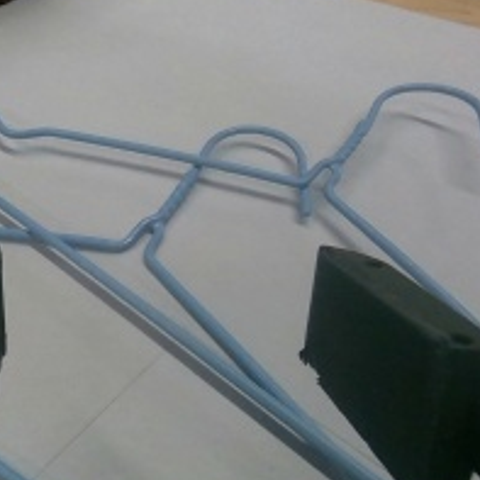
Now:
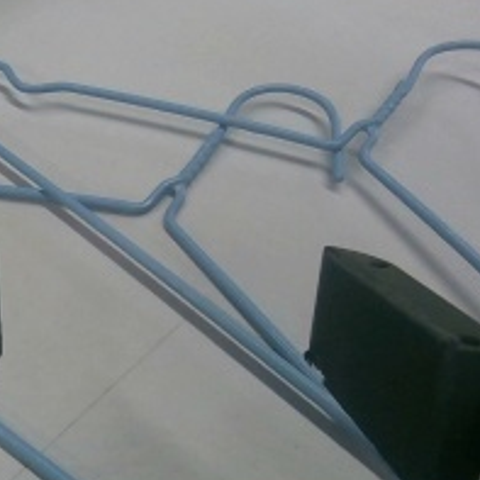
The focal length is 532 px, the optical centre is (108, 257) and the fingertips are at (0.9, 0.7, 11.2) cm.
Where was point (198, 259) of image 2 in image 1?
[176, 292]
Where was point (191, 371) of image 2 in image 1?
[171, 400]
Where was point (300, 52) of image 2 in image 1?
[268, 95]
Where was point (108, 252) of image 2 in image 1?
[91, 287]
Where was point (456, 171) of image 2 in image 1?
[414, 204]
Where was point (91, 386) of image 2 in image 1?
[76, 416]
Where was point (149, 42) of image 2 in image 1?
[128, 88]
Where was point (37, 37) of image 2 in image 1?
[23, 85]
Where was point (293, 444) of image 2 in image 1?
[269, 466]
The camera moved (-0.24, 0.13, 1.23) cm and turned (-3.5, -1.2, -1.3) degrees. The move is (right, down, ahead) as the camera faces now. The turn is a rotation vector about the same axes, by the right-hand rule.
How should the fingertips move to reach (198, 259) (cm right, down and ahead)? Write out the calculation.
Match in image 1: (176, 292)
Lens distortion: small
With the camera's turn undone = (176, 292) rotated by (3.5, 1.2, 1.3) degrees = (187, 261)
Shift in x = 187 - 198 = -11 px
Pixels from centre = 187 - 108 = 79 px
Depth = (focal length * move right - pixels from centre * move ahead) / shift = (532 * (-0.24) - 79 * 1.23) / (-11) = (-127.68 - 97.17) / (-11) = -224.85 / (-11) = 20.4 cm
Right of the camera = (x - centre x) * depth / focal length = (198 - 108) * 20.4 / 532 = 3.5 cm
Down from the camera = (y - centre y) * depth / focal length = (259 - 257) * 20.4 / 532 = 0.1 cm
From the fingertips = (right, down, depth) - fingertips = (3.5, 0.1, 20.4) - (0.9, 0.7, 11.2) = (2.6, -0.6, 9.2) cm
Would the fingertips close on that exact spot? no
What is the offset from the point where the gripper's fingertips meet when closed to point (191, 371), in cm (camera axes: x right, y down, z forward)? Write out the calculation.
Match in image 1: (171, 400)
Lens distortion: small
With the camera's turn undone = (171, 400) rotated by (3.5, 1.2, 1.3) degrees = (178, 367)
Shift in x = 178 - 191 = -13 px
Pixels from centre = 178 - 108 = 70 px
Depth = (focal length * move right - pixels from centre * move ahead) / shift = (532 * (-0.24) - 70 * 1.23) / (-13) = (-127.68 - 86.1) / (-13) = -213.78 / (-13) = 16.4 cm
Right of the camera = (x - centre x) * depth / focal length = (191 - 108) * 16.4 / 532 = 2.6 cm
Down from the camera = (y - centre y) * depth / focal length = (371 - 257) * 16.4 / 532 = 3.5 cm
From the fingertips = (right, down, depth) - fingertips = (2.6, 3.5, 16.4) - (0.9, 0.7, 11.2) = (1.7, 2.8, 5.2) cm
Would the fingertips close on that exact spot? no
